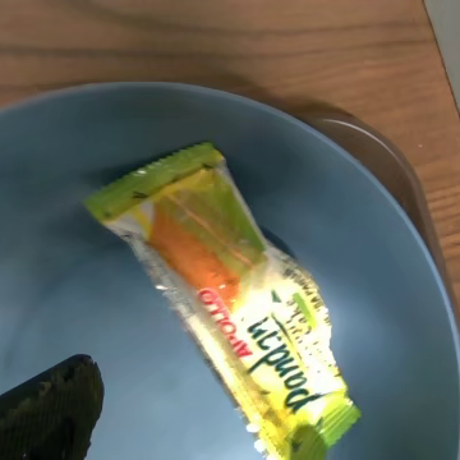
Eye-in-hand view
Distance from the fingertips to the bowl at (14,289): 0.112m.
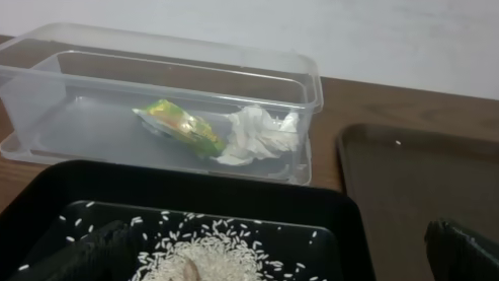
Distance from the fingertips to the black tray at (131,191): 0.247m.
